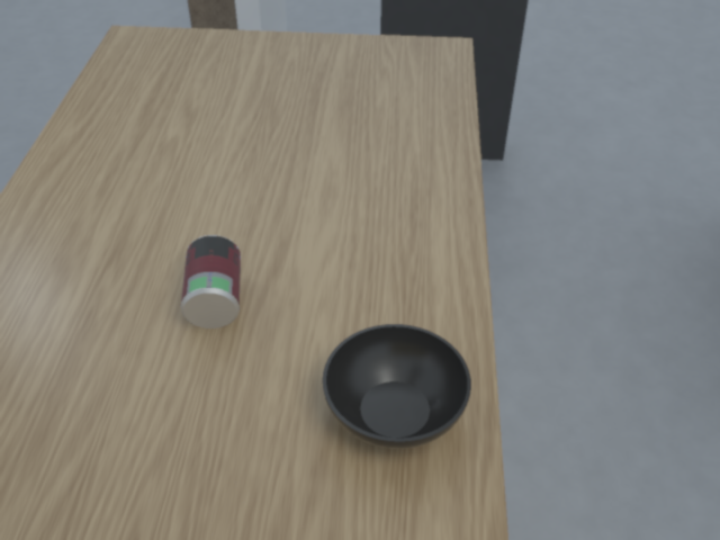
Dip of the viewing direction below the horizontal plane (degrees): 43°
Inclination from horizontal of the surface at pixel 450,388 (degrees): 51°
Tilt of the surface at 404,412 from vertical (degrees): 90°
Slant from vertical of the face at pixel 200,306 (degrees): 0°
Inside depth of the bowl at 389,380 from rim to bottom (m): 0.06 m
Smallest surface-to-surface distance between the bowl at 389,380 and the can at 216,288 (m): 0.15 m
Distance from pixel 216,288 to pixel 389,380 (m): 0.24 m
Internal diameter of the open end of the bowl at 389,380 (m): 0.16 m
